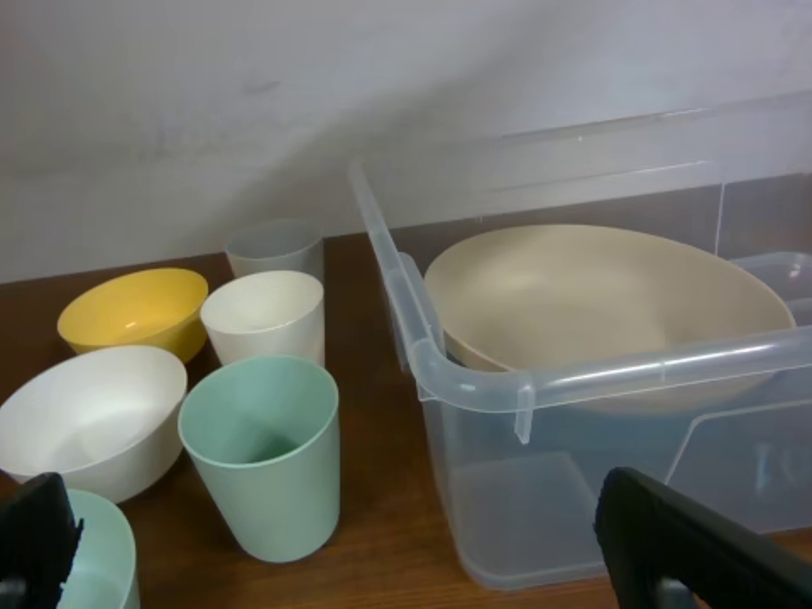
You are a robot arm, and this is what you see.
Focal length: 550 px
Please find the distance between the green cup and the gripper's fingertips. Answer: approx. 8.1 inches
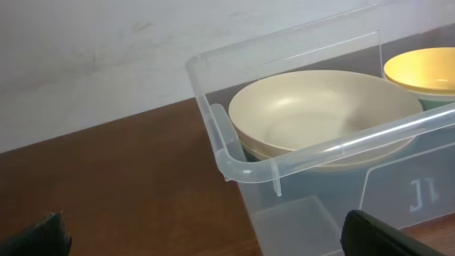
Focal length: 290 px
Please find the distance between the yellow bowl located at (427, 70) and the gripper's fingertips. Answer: approx. 17.1 inches
